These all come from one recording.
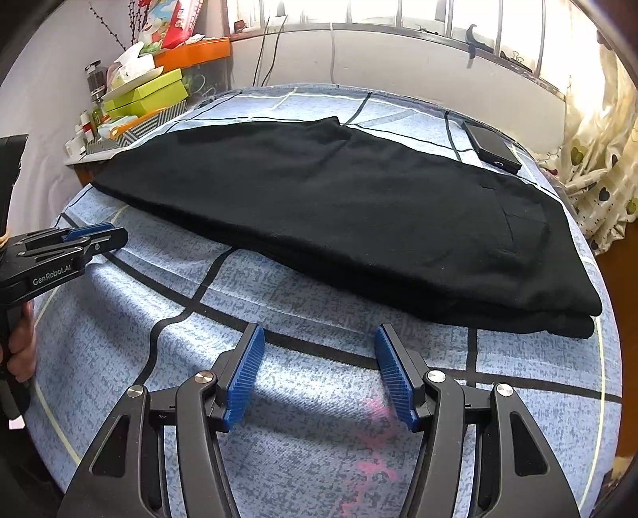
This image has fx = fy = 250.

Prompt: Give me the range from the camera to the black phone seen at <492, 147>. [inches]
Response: 10.8 inches from the camera.

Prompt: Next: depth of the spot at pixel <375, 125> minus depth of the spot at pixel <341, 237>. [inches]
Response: The spot at pixel <375, 125> sits 6.2 inches further back.

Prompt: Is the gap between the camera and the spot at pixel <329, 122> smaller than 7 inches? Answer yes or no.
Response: no

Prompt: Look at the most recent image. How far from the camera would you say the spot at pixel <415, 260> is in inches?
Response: The depth is 5.3 inches.

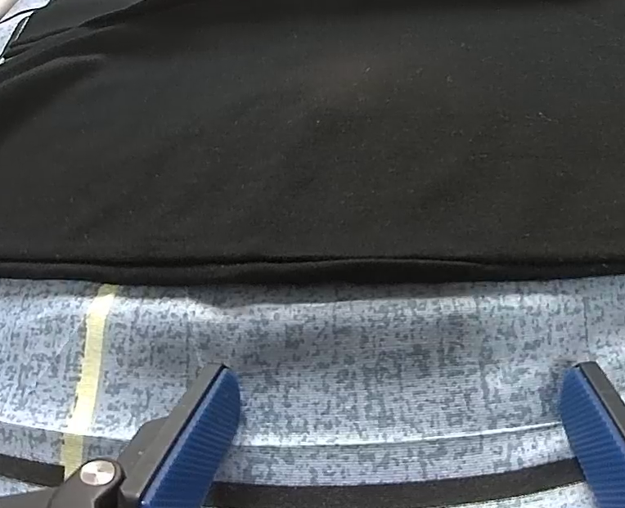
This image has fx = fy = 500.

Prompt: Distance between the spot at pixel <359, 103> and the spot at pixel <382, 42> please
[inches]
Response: approx 1.7 inches

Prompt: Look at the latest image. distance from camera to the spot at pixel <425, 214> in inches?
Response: Maybe 5.6 inches.

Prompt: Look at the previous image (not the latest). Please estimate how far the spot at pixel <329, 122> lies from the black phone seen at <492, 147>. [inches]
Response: It's about 10.1 inches.

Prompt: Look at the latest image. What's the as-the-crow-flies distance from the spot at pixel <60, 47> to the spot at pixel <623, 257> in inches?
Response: approx 11.0 inches

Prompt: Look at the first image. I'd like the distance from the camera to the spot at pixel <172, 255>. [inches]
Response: It's about 6.2 inches away.

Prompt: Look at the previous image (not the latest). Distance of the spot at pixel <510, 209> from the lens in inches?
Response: About 6.5 inches from the camera.

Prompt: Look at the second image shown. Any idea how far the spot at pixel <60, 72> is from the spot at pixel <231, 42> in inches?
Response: Close to 3.6 inches.

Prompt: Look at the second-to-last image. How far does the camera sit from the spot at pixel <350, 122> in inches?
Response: Roughly 12.5 inches from the viewpoint.

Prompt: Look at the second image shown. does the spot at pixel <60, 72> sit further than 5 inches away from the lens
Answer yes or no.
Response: yes

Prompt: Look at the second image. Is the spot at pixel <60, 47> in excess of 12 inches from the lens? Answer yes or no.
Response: no

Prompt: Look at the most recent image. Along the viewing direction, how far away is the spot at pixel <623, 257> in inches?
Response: Depth: 4.7 inches.

